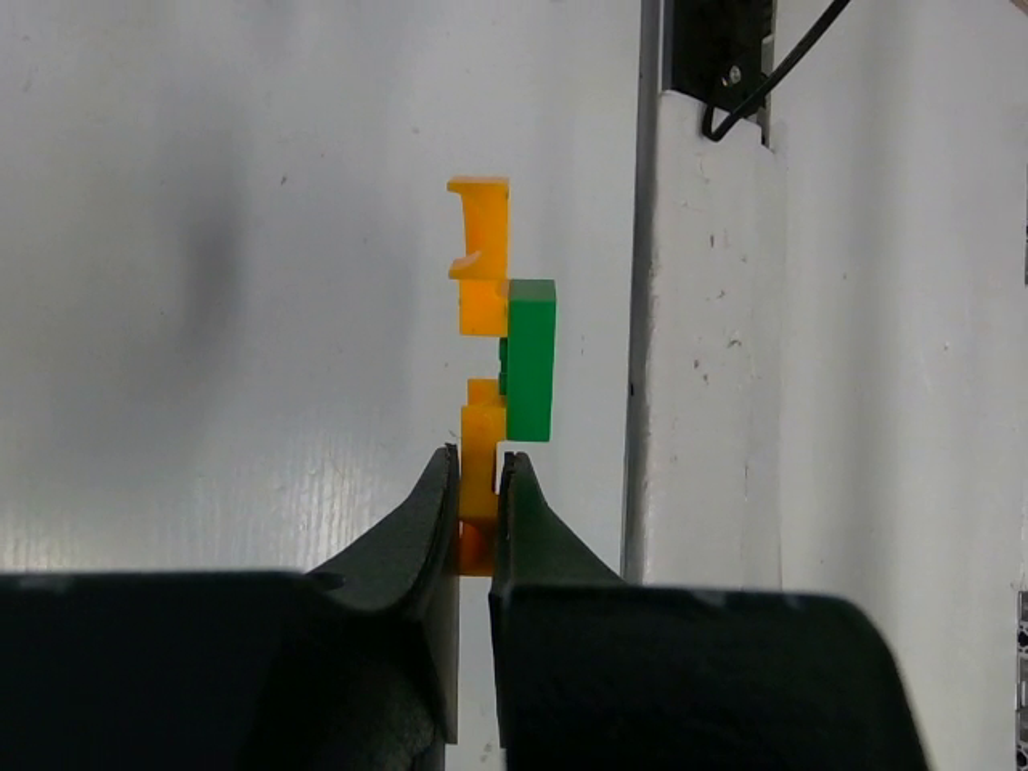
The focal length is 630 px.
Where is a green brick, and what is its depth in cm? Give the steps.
Pixel: (534, 296)
Opposite edges: (526, 441), (533, 280)
Apparent size = √((533 - 526)² + (441 - 280)²) = 161 px
Real size ≈ 3.3 cm
Distance from the camera = focal length × real size / apparent size = 630 × 3.3 / 161 = 12.9 cm
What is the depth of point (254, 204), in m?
0.260
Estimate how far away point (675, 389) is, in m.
0.376
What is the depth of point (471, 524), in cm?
9.8
